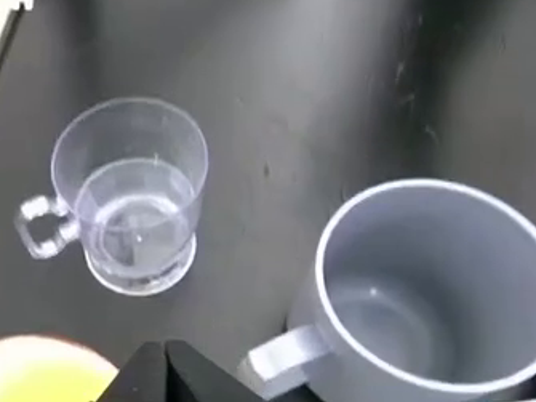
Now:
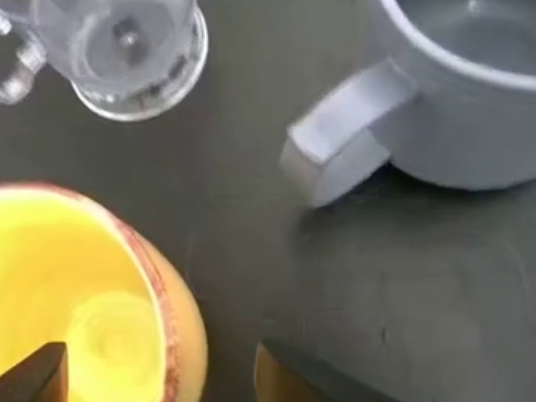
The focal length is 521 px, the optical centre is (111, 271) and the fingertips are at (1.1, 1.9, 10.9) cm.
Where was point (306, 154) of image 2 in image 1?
[257, 373]
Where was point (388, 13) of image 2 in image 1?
[321, 299]
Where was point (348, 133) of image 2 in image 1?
[285, 367]
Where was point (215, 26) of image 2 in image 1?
[202, 247]
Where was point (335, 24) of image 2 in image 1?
[283, 272]
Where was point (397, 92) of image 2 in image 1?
[319, 348]
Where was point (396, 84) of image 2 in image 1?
[319, 342]
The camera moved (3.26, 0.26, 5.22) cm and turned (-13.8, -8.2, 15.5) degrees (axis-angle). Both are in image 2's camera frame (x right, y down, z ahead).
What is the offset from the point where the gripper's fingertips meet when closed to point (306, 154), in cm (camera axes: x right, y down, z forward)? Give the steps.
Match in image 1: (257, 373)
Lens distortion: small
With the camera's turn undone = (257, 373) rotated by (13.8, 8.2, -15.5) degrees = (345, 195)
Disparity in y = 195 - 154 = 41 px
Pixels from centre = 195 - 271 = -76 px
Depth = (focal length * move down - pixels from centre * move ahead) / disparity = (521 * 0.26 - (-76) * 5.22) / 41 = (135.46 - (-396.72)) / 41 = 532.18 / 41 = 13.0 cm
Right of the camera = (x - centre x) * depth / focal length = (306 - 111) * 13.0 / 521 = 4.9 cm
Down from the camera = (y - centre y) * depth / focal length = (154 - 271) * 13.0 / 521 = -2.9 cm
From the fingertips = (right, down, depth) - fingertips = (4.9, -2.9, 13.0) - (1.1, 1.9, 10.9) = (3.8, -4.8, 2.1) cm
Between the fingers? no
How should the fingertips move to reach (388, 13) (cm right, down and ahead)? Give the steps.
Match in image 1: (321, 299)
Lens distortion: small
With the camera's turn undone = (321, 299) rotated by (13.8, 8.2, -15.5) degrees = (403, 96)
Disparity in y = 96 - 13 = 83 px
Pixels from centre = 96 - 271 = -175 px
Depth = (focal length * move down - pixels from centre * move ahead) / disparity = (521 * 0.26 - (-175) * 5.22) / 83 = (135.46 - (-913.5)) / 83 = 1048.96 / 83 = 12.6 cm
Right of the camera = (x - centre x) * depth / focal length = (388 - 111) * 12.6 / 521 = 6.7 cm
Down from the camera = (y - centre y) * depth / focal length = (13 - 271) * 12.6 / 521 = -6.2 cm
From the fingertips = (right, down, depth) - fingertips = (6.7, -6.2, 12.6) - (1.1, 1.9, 10.9) = (5.6, -8.1, 1.7) cm
Between the fingers? no
